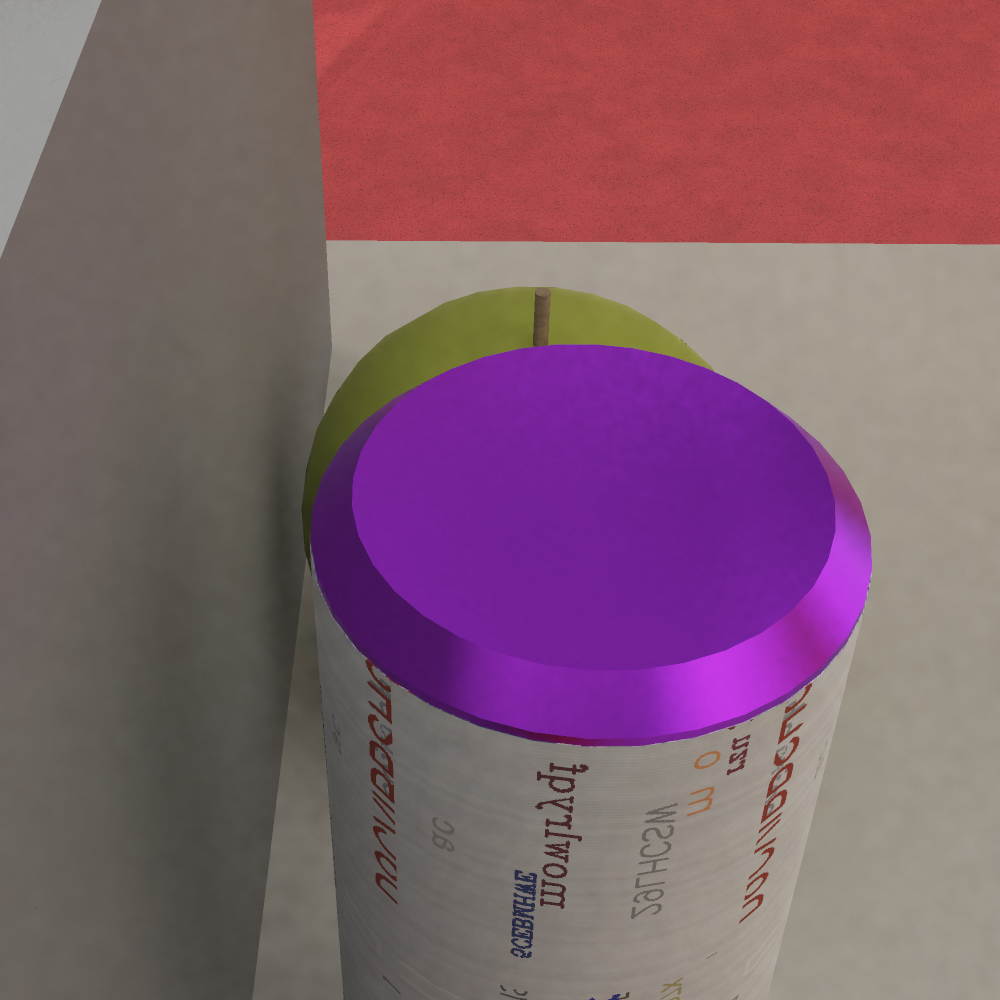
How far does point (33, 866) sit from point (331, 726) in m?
0.040

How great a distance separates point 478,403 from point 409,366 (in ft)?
0.358

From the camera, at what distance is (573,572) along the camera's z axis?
0.478 ft

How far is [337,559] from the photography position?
14.9 cm

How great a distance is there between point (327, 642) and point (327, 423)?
131mm

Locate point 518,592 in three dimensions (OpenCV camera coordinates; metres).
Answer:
(0.002, 0.008, 0.144)

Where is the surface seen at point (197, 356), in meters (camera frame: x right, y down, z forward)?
(-0.037, -0.017, 0.201)

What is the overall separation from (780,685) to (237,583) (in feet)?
0.378

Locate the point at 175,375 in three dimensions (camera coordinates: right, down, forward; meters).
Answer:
(-0.037, -0.014, 0.186)

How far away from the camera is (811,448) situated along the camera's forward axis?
0.159 m

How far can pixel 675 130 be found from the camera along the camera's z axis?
182.7 centimetres

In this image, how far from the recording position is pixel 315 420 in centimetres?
35.2

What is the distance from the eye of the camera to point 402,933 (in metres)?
0.168

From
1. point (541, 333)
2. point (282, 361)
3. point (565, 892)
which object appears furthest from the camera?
point (282, 361)

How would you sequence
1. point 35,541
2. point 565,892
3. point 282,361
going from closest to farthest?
point 35,541, point 565,892, point 282,361

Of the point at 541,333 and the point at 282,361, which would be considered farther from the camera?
the point at 282,361

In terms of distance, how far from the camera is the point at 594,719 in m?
0.137

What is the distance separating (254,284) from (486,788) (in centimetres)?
12.7

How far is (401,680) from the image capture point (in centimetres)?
14.2

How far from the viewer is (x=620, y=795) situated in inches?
5.60

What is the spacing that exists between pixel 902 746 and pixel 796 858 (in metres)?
0.141

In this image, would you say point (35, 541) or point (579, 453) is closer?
point (35, 541)
